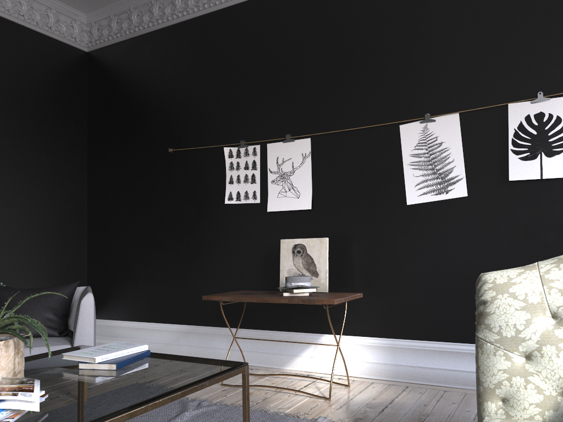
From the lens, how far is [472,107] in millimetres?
3722

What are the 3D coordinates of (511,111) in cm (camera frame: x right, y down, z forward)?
(169, -80, 357)

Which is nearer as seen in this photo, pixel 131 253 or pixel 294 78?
pixel 294 78

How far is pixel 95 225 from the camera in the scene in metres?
5.70

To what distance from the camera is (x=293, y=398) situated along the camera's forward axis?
3.50 m

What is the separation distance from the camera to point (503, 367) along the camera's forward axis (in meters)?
1.83

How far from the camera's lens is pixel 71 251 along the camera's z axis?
5564mm

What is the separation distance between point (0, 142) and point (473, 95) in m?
4.46

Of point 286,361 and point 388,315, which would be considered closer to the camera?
point 388,315

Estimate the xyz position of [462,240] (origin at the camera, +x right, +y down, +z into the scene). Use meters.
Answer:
(1.38, 0.15, 3.72)

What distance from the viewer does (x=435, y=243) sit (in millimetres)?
3810

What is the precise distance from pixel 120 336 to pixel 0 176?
2.08 meters

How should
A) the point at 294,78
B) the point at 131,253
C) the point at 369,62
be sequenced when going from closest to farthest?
the point at 369,62
the point at 294,78
the point at 131,253

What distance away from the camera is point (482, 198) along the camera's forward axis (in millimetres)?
3657

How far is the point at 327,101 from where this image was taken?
14.2ft

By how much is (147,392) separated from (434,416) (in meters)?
2.04

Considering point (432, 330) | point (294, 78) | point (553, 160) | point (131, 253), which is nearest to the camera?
point (553, 160)

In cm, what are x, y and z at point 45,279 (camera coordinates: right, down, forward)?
(-255, 63, 527)

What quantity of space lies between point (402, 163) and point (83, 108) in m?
3.93

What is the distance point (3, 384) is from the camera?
58.5 inches

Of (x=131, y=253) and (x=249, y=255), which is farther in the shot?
(x=131, y=253)

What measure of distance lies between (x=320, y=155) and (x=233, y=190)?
97 cm

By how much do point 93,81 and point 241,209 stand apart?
2665mm
